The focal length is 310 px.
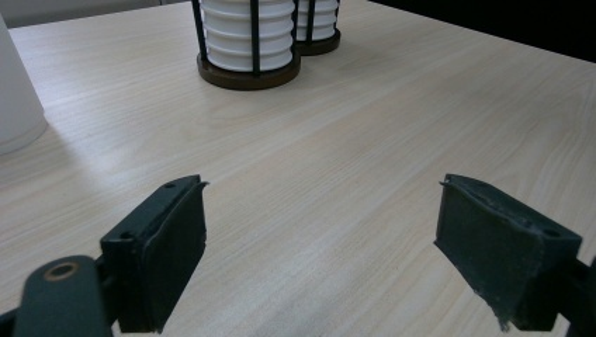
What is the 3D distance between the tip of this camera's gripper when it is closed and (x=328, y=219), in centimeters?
7.0

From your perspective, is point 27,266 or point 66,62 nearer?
point 27,266

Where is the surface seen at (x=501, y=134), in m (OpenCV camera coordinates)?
(0.170, -0.029, 0.253)

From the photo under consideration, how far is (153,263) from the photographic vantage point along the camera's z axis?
67 millimetres

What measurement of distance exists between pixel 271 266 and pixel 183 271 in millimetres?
78

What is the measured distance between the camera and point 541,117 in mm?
275

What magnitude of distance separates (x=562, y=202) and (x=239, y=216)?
0.208 m

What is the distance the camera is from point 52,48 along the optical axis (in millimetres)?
343

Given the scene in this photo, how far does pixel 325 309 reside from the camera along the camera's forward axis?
5.52 inches

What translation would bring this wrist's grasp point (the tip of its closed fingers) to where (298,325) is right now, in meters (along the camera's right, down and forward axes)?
(-0.009, 0.062, 0.021)

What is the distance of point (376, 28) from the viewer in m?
0.435

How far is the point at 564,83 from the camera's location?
32.7 cm

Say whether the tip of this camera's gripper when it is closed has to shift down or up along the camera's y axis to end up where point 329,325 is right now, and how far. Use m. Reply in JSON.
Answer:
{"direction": "down", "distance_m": 0.062}

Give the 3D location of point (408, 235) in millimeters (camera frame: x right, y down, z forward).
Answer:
(63, 38, 173)

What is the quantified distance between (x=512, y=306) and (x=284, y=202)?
132mm

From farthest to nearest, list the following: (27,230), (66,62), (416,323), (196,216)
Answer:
(66,62) > (27,230) > (416,323) > (196,216)

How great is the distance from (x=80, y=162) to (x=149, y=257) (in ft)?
0.606

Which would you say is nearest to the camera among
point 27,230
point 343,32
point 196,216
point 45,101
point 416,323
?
point 196,216

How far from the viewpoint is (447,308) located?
0.470ft

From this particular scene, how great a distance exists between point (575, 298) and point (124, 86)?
12.99 inches

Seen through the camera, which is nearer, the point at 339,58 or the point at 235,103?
the point at 235,103

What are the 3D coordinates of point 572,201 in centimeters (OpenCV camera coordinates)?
(18.1, 2.1, 19.9)

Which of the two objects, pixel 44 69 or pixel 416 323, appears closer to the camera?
pixel 416 323

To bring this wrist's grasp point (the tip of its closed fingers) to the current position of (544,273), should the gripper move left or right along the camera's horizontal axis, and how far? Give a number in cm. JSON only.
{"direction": "right", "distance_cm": 4.2}

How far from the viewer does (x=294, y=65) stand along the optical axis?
12.06 inches

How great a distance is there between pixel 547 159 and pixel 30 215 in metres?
0.350

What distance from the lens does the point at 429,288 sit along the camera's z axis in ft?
0.493
